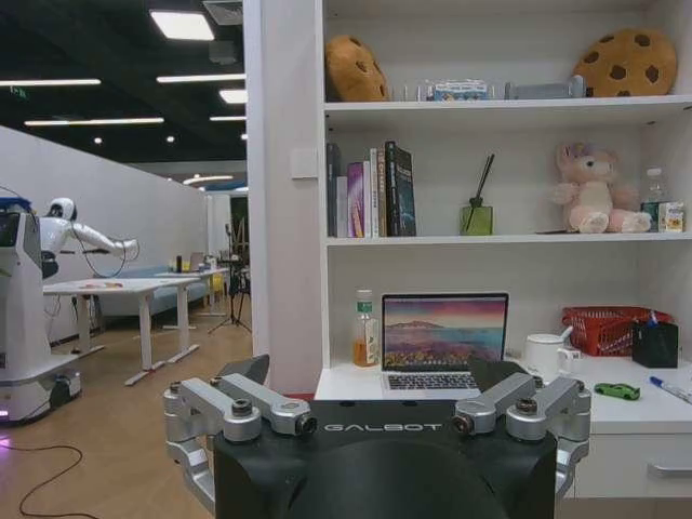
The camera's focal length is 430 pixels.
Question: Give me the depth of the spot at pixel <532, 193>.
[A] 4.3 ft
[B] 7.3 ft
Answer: A

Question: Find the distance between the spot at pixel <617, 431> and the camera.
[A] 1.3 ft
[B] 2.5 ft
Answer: B

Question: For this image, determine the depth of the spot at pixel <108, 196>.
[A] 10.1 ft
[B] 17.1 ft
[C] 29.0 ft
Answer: B

